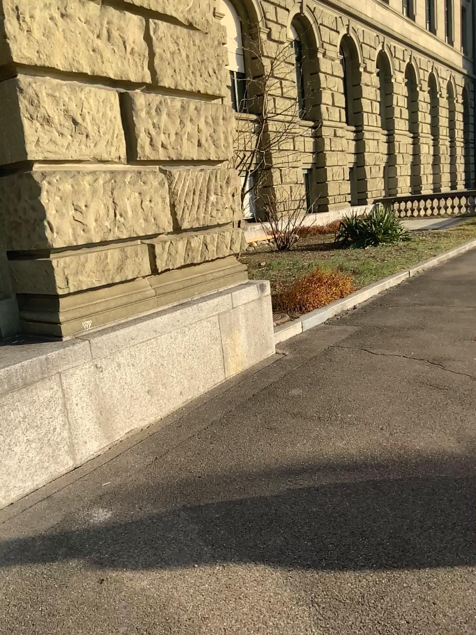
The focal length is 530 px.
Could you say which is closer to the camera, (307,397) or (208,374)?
(307,397)

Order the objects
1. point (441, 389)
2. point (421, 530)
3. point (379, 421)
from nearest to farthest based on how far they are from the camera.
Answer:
point (421, 530) < point (379, 421) < point (441, 389)

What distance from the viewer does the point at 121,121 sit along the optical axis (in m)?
3.51

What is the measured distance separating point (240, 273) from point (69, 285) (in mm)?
1761

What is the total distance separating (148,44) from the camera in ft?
12.0

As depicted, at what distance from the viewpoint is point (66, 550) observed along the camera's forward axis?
7.72ft

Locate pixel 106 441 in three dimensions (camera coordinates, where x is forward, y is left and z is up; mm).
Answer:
(3305, 819, -823)

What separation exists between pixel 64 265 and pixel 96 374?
2.26 feet

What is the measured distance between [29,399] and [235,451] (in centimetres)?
120

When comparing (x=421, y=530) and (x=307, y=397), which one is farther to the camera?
(x=307, y=397)

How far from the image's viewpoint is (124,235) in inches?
140

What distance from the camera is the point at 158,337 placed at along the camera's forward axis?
3.66 m

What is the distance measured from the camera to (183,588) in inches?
81.6

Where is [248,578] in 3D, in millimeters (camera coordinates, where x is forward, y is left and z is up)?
(2100, -44, -1067)

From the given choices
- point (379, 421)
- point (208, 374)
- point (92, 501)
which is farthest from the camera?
point (208, 374)

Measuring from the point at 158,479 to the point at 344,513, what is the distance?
1031 mm

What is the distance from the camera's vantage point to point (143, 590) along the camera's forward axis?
208 cm

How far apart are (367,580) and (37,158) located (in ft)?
8.91

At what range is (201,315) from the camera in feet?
13.2

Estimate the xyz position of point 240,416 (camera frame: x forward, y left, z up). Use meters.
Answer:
(3.60, -0.02, -0.73)

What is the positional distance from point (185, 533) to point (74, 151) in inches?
89.2

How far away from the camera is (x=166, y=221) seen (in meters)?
3.87
